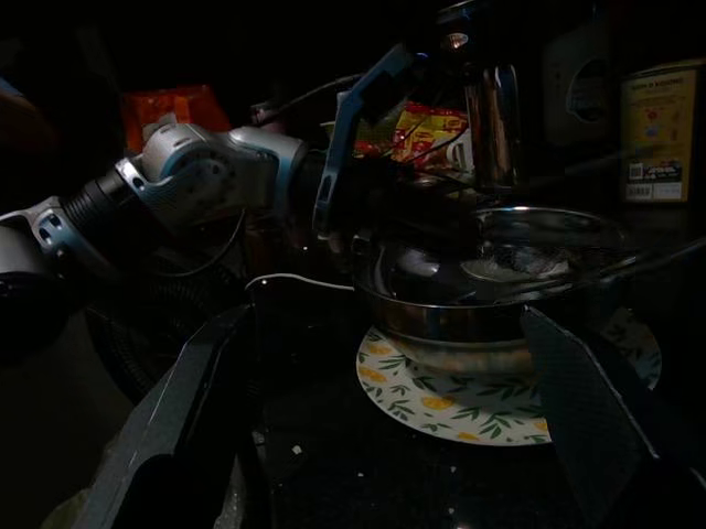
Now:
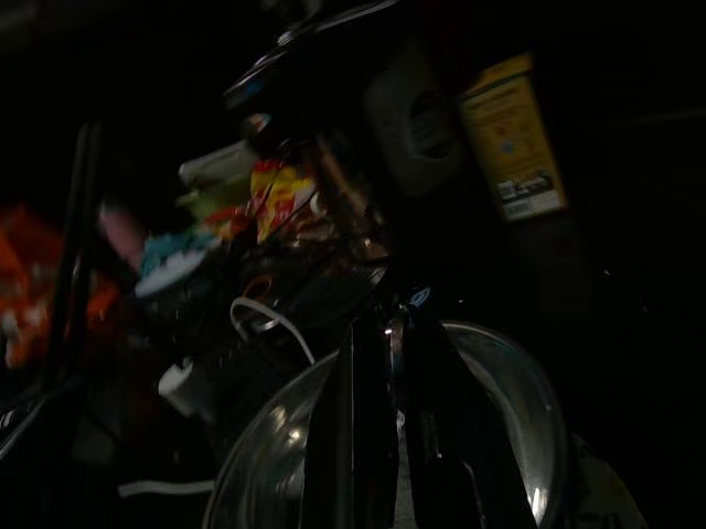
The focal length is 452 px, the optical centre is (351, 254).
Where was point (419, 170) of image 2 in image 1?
[567, 125]
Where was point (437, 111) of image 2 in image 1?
[601, 83]
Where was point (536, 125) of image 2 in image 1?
[688, 117]
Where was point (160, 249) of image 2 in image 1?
hidden
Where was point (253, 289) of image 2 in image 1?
hidden
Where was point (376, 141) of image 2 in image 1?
[541, 89]
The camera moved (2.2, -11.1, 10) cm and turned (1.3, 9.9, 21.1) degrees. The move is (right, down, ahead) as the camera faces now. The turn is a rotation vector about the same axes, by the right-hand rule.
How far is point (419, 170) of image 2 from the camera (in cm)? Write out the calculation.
In image 1: (567, 125)
Lens distortion: small
Without the rotation = (567, 125) rotated by (-1.3, -9.9, -21.1) degrees = (424, 91)
Parallax in y = 91 - 170 = -79 px
Pixels from centre = 91 - 254 = -163 px
Depth = (focal length * move down - pixels from centre * move ahead) / parallax = (452 * (-11.1) - (-163) * 10) / (-79) = (-5017.2 - (-1630)) / (-79) = -3387.2 / (-79) = 42.9 cm
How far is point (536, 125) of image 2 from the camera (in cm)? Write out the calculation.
In image 1: (688, 117)
Lens distortion: small
Without the rotation = (688, 117) rotated by (-1.3, -9.9, -21.1) degrees = (519, 53)
Parallax in y = 53 - 125 = -72 px
Pixels from centre = 53 - 254 = -201 px
Depth = (focal length * move down - pixels from centre * move ahead) / parallax = (452 * (-11.1) - (-201) * 10) / (-72) = (-5017.2 - (-2010)) / (-72) = -3007.2 / (-72) = 41.8 cm
